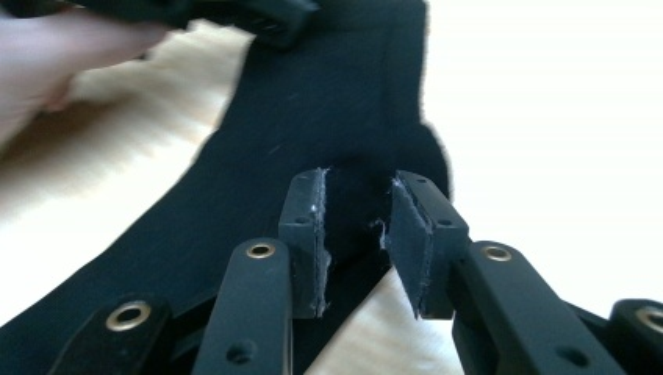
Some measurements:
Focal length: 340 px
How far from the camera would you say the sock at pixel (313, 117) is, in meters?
0.160 m
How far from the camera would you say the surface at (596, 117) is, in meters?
0.150 m
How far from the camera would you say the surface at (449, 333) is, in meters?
0.111 m
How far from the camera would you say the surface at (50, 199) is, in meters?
0.151 m
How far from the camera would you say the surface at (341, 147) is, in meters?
0.146 m
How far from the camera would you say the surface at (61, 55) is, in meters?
0.118 m
